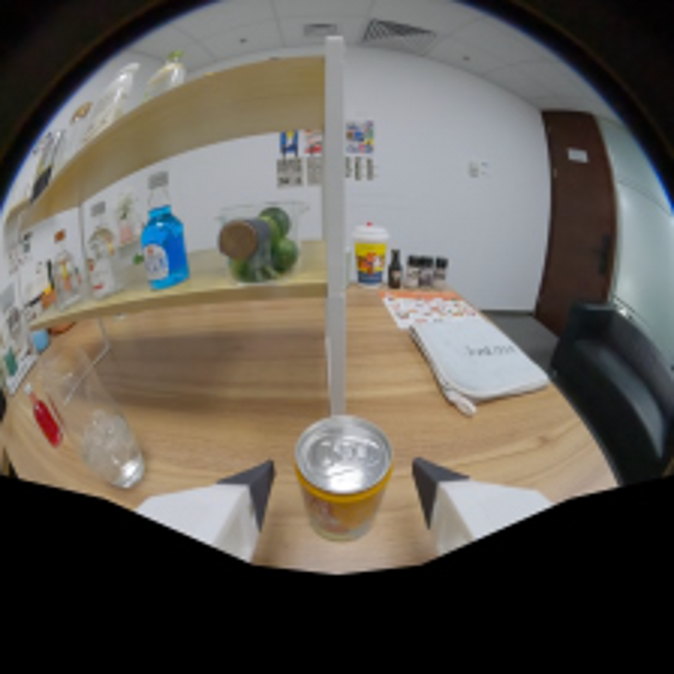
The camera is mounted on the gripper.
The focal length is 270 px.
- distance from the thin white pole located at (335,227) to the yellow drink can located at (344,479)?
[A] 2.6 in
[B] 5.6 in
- B
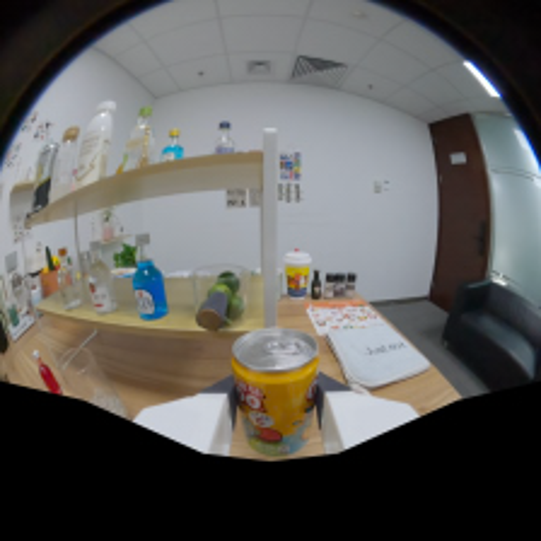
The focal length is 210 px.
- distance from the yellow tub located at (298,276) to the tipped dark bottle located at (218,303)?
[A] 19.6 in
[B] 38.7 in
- A
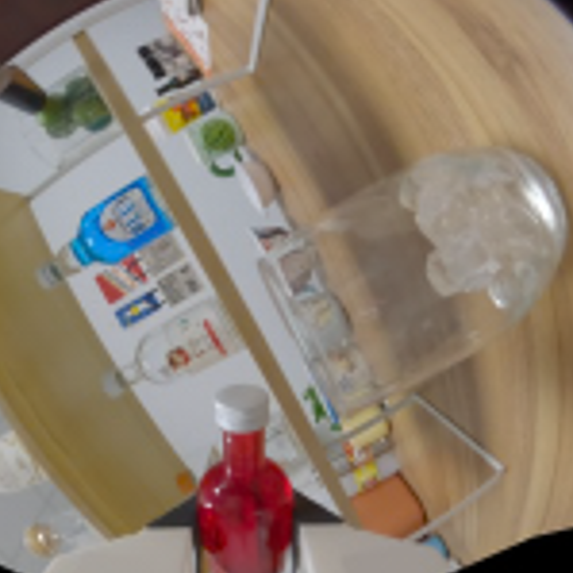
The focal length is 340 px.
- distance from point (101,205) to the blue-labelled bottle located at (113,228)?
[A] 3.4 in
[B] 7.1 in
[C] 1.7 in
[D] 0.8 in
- D
